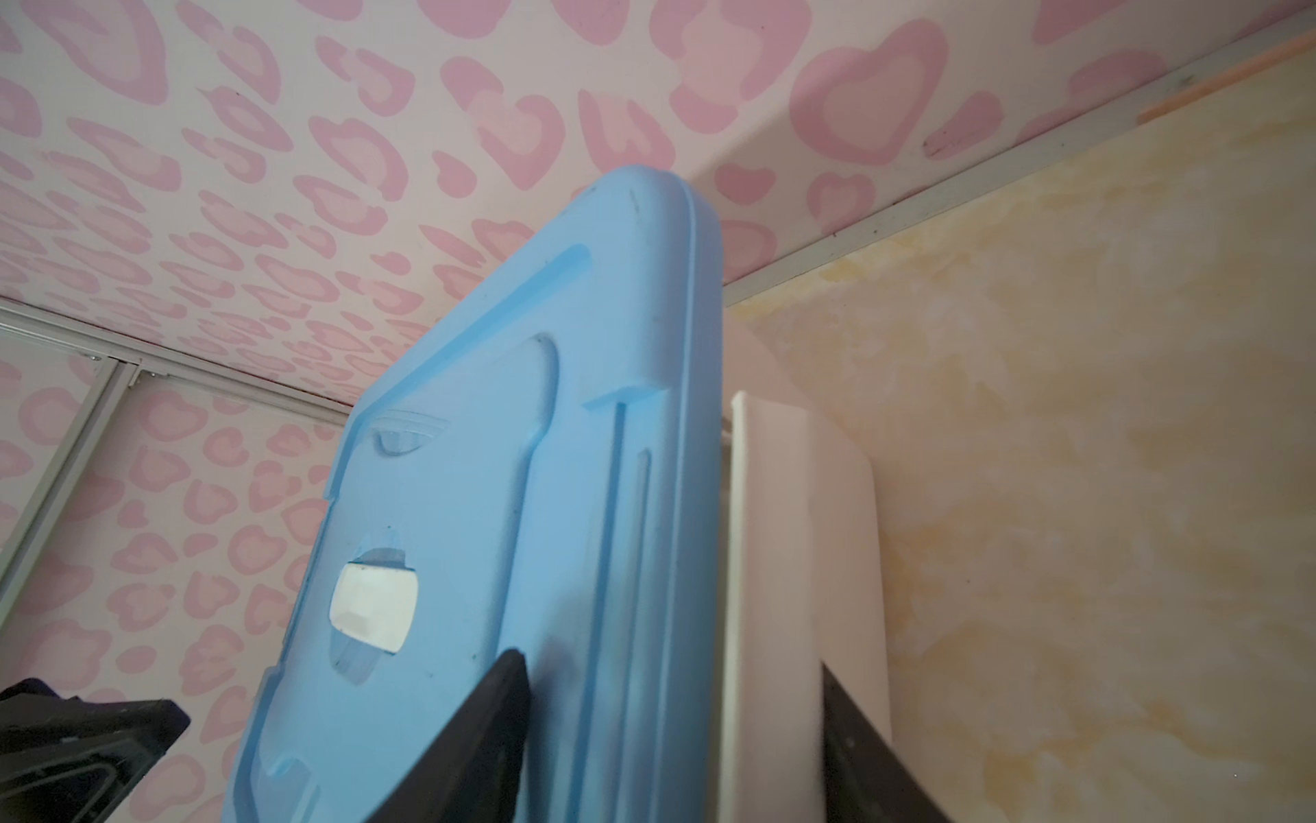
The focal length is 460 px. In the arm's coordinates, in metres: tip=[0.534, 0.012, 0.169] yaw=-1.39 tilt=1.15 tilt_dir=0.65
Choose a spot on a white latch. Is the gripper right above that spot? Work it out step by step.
White latch: at (375, 607)
Where the gripper would land: (648, 675)
Error right in the picture ≈ -0.125 m
Error up in the picture ≈ 0.021 m
Picture right, in the arm's axes = (cos(yaw), sin(yaw)) = (cos(-1.39), sin(-1.39)) = (0.180, -0.984)
Picture up, in the arm's axes = (-sin(yaw), cos(yaw)) = (0.984, 0.180)
Move = error right · picture right + error up · picture up = -0.125 · (0.180, -0.984) + 0.021 · (0.984, 0.180) = (-0.002, 0.127) m
Goal = tip + move = (0.534, 0.012) + (-0.002, 0.127) = (0.532, 0.139) m
Distance to move = √((-0.002)² + 0.127²) = 0.127 m
Lined up (within 0.02 m)? 0.127 ≥ 0.02, so no
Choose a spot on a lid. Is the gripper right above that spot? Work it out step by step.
Lid: at (499, 441)
Where the gripper would land: (648, 675)
Error right in the picture ≈ -0.045 m
Error up in the picture ≈ 0.058 m
Picture right, in the arm's axes = (cos(yaw), sin(yaw)) = (cos(-1.39), sin(-1.39)) = (0.180, -0.984)
Picture up, in the arm's axes = (-sin(yaw), cos(yaw)) = (0.984, 0.180)
Move = error right · picture right + error up · picture up = -0.045 · (0.180, -0.984) + 0.058 · (0.984, 0.180) = (0.049, 0.055) m
Goal = tip + move = (0.534, 0.012) + (0.049, 0.055) = (0.583, 0.067) m
Distance to move = √(0.049² + 0.055²) = 0.074 m
Lined up (within 0.02 m)? 0.074 ≥ 0.02, so no
